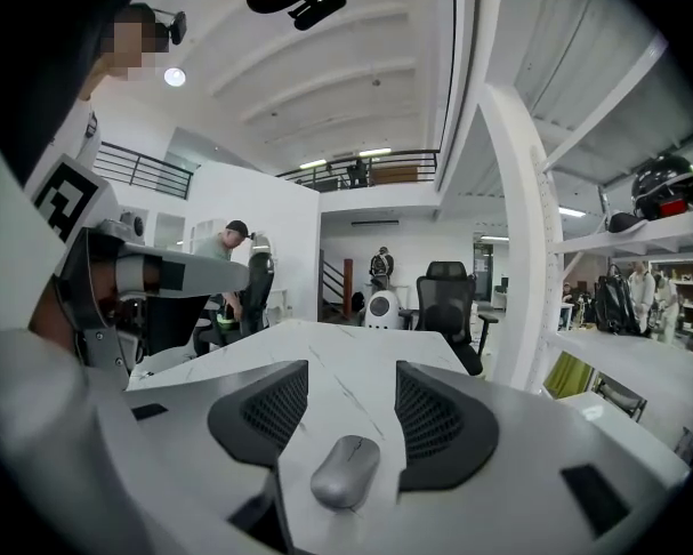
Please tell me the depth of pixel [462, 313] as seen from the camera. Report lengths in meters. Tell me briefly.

That's 1.25 meters.

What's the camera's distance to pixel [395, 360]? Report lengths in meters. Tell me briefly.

I'd estimate 0.45 meters.

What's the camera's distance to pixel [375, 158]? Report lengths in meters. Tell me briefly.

3.49 meters, roughly.

